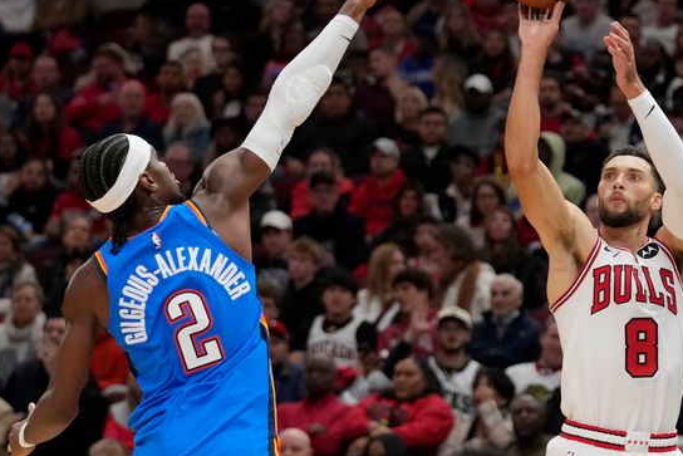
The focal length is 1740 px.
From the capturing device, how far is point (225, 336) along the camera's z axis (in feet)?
19.7

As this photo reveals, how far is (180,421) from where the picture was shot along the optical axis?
598 cm

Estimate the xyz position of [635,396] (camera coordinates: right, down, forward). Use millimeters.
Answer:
(1127, 644, 6666)

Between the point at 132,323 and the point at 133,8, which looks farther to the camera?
the point at 133,8

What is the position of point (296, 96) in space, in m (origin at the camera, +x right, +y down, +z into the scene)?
(-0.16, -0.48, 6.37)

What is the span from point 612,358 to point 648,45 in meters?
8.99

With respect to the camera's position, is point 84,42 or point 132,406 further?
point 84,42

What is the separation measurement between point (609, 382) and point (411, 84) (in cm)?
1007

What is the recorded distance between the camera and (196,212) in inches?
241

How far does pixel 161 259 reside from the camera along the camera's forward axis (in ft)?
19.8

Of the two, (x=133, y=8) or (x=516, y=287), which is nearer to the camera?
(x=516, y=287)

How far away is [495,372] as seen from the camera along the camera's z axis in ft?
36.9

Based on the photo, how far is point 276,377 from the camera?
1187 centimetres

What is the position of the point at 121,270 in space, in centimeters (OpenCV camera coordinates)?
(-77, 15, 609)

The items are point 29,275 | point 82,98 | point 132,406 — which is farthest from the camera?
point 82,98

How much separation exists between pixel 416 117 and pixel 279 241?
2.15 meters

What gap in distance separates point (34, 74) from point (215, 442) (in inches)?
513

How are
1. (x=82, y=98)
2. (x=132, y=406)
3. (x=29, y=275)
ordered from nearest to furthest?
(x=132, y=406) < (x=29, y=275) < (x=82, y=98)

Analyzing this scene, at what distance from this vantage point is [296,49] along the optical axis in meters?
17.3

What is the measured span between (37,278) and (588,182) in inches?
182

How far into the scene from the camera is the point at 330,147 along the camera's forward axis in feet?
52.0

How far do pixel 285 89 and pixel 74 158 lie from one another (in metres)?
10.7

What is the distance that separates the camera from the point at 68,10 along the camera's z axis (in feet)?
65.0
